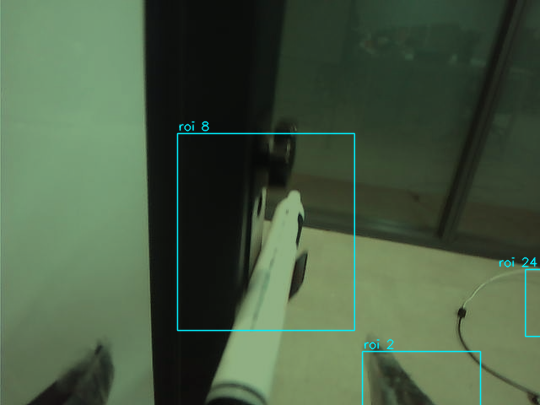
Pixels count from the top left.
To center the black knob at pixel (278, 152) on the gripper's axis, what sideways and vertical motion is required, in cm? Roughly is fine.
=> You'd go 1 cm to the right and 3 cm up.
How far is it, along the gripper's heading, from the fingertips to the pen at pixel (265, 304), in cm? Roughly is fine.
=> 2 cm or so.
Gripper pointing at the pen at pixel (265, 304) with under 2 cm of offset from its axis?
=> yep
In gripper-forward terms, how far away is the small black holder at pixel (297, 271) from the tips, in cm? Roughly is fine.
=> 5 cm or so.
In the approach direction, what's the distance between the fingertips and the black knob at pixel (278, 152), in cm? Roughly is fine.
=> Looks like 4 cm.
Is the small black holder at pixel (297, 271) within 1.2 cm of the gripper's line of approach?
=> nope
